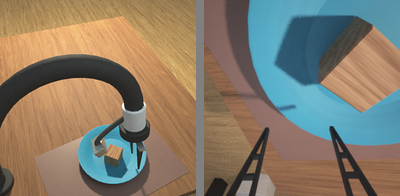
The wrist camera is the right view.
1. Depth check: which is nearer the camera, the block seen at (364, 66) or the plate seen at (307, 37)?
block
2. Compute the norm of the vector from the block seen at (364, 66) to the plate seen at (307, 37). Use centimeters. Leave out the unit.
6.1
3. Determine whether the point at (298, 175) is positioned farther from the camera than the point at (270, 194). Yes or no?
No.
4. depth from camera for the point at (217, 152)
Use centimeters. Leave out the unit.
157.9
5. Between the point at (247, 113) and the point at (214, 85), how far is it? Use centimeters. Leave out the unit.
94.6
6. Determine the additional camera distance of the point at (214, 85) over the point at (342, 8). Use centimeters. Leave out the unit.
85.1
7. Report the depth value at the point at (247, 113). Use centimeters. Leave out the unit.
20.3
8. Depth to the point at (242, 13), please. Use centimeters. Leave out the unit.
12.0
